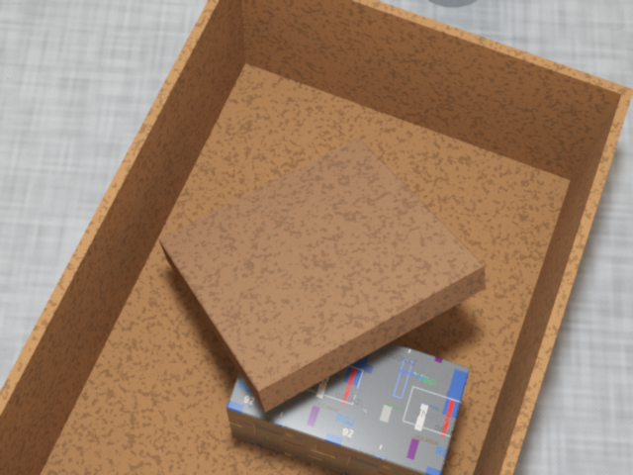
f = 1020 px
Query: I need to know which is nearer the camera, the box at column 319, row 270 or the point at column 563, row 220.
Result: box at column 319, row 270
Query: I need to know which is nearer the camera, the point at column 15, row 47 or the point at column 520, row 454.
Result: point at column 520, row 454
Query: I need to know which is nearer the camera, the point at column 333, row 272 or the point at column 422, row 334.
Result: point at column 333, row 272
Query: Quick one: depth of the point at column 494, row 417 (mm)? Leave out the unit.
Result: 637
